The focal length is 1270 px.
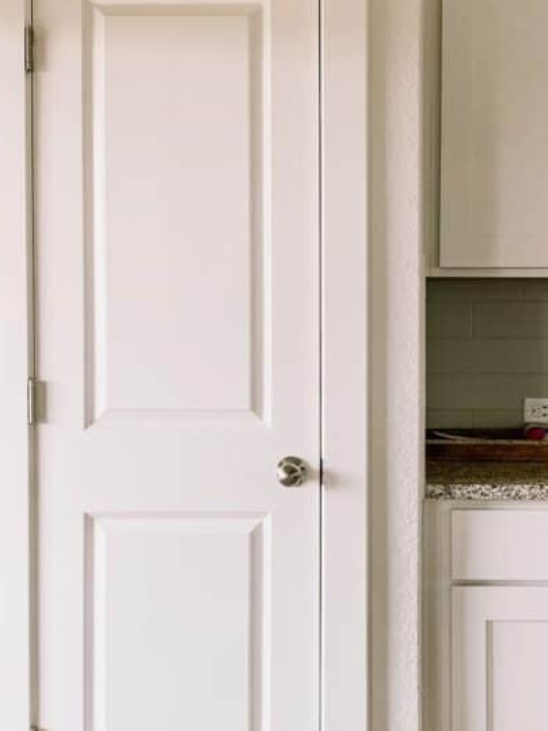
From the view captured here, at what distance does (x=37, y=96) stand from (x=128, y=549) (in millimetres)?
950

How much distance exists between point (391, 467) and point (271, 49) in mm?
887

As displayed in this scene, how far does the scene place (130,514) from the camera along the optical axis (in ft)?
8.74

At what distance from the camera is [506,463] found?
2.98 meters

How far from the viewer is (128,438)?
2.65 m

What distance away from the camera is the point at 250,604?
264cm

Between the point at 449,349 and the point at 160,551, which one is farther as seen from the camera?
the point at 449,349

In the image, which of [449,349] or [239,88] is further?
[449,349]

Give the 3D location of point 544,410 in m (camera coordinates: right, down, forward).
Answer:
(0.71, 0.12, 3.29)

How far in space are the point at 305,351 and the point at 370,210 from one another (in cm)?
32

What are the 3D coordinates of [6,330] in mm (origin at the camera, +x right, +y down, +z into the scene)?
(-548, -71, 2665)

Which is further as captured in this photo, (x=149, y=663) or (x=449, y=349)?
(x=449, y=349)

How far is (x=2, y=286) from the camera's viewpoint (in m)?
2.66

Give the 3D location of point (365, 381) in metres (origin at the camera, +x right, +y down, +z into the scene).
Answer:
(0.19, 0.03, 2.60)

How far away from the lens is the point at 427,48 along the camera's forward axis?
2.95 metres

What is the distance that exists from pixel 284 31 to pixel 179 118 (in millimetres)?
275

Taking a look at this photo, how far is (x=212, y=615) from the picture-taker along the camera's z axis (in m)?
2.65

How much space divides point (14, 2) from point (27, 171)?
34cm

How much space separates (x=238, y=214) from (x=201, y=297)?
185 mm

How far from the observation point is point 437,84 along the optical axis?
2950mm

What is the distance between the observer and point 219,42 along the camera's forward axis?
2.64 m
